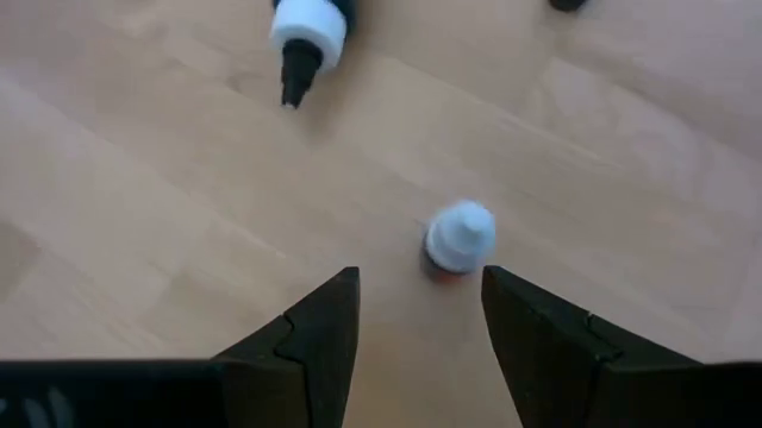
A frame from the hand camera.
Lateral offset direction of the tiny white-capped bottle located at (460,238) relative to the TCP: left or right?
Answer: Right.
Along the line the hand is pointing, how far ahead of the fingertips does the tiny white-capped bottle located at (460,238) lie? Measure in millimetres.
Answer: Approx. 16 mm.
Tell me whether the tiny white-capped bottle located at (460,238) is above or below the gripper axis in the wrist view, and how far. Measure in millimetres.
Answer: Up 6 mm.
